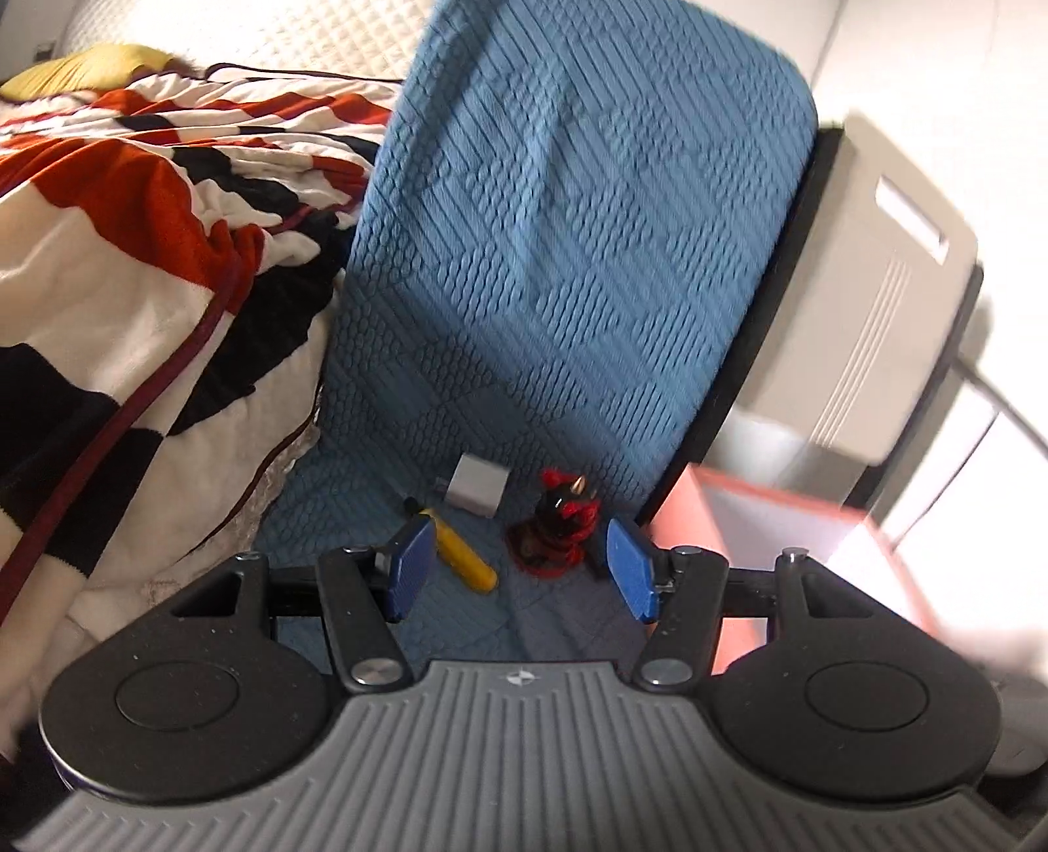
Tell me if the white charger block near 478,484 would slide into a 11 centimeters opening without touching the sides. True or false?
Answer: True.
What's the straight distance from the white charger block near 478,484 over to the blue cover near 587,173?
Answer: 30.2 centimeters.
